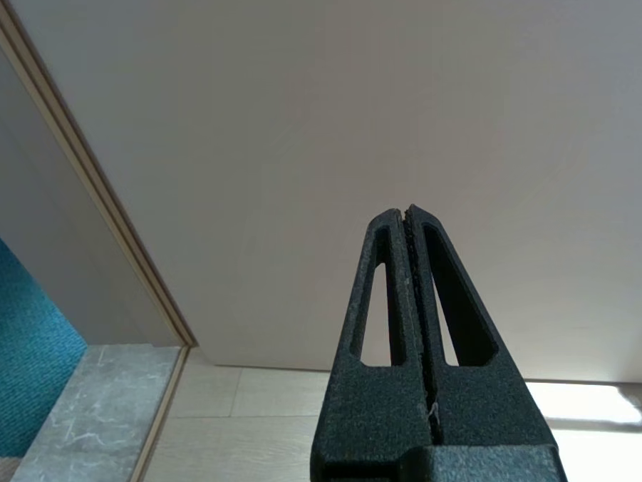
**In this picture, how far from the camera is the spot at x=8, y=357? (Unit: meters) Number only.**
1.146

**In this picture, how far from the camera is the spot at x=613, y=335? (Unit: meters) Number only.**
0.740

**In this picture, how far from the camera is the spot at x=433, y=4? (Unit: meters) Number only.**
0.469

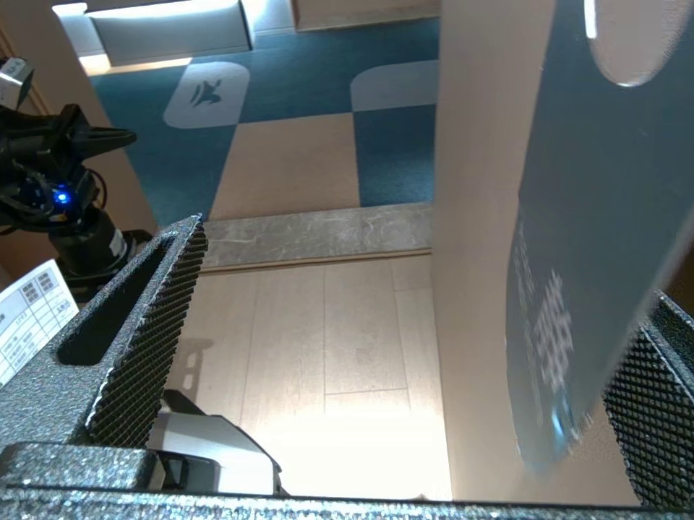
**In this picture, how far from the camera is the spot at x=319, y=341? (Unit: meters) Number only.**
1.237

**In this picture, how far from the camera is the spot at x=283, y=263? (Unit: meters) Number only.**
1.450

**In this picture, how far from the camera is the spot at x=528, y=225? (Unit: meters) Number only.**
0.139

